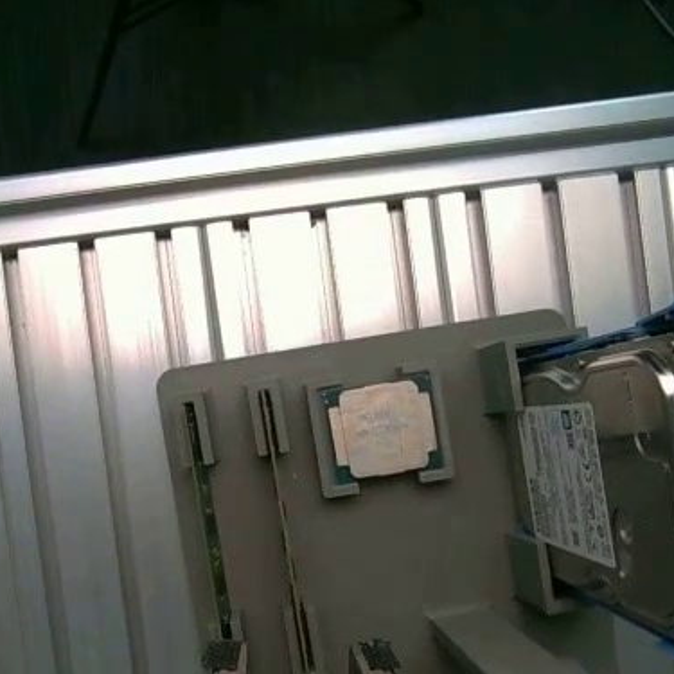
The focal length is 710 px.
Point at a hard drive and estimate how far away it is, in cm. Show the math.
Pixel: (647, 502)
Endpoints: (627, 341), (661, 634)
Size in the image = sqrt((661 - 627)^2 + (634 - 341)^2) = 295 px
True size ≈ 9.9 cm
Depth = focal length * true size / size in the image = 710 * 9.9 / 295 = 23.8 cm
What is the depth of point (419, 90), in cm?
116.3
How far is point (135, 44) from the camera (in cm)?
116.4
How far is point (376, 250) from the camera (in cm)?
36.3
